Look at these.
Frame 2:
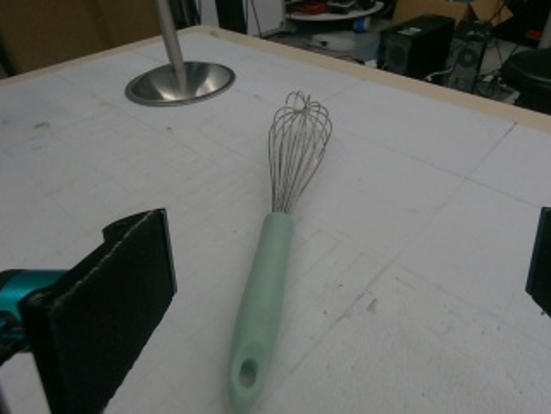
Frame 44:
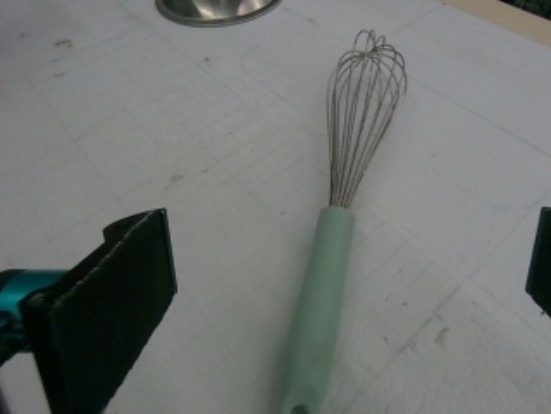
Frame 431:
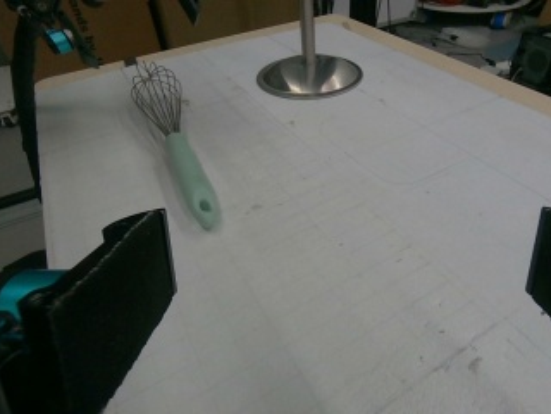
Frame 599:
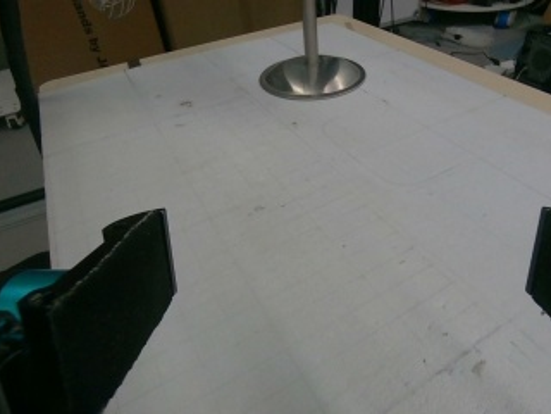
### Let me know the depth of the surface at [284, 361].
22.0 centimetres

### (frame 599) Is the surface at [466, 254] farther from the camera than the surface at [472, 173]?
no

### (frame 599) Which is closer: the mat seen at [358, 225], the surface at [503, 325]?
the surface at [503, 325]

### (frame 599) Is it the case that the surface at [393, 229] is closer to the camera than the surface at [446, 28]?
yes

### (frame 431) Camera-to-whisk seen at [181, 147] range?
36.2 centimetres

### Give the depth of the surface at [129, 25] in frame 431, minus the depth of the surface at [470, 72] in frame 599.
72.2 centimetres

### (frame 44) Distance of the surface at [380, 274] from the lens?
21.3 centimetres

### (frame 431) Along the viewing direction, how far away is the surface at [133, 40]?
123.0 centimetres

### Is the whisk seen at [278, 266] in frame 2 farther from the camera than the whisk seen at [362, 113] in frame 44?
no

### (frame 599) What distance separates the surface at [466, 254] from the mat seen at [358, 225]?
8.2 centimetres

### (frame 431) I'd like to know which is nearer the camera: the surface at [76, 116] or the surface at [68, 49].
the surface at [68, 49]

